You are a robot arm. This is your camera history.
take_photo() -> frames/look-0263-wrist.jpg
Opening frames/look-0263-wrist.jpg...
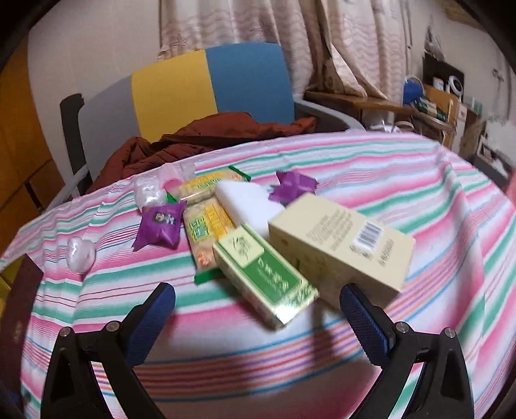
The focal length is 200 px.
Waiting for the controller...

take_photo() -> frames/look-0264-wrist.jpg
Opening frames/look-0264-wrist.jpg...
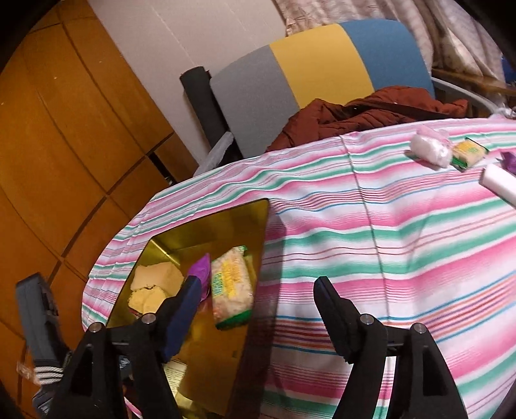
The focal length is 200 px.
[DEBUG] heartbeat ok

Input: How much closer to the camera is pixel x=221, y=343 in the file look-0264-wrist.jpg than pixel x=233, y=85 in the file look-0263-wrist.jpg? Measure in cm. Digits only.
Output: 54.6
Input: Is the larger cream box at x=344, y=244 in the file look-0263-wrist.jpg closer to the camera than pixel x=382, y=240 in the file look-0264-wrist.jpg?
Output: Yes.
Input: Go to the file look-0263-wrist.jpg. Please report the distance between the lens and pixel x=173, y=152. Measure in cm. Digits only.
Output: 46.3
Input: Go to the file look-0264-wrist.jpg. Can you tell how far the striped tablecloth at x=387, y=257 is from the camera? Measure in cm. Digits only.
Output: 16.5
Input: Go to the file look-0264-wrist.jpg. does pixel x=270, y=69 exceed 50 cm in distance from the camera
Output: Yes.
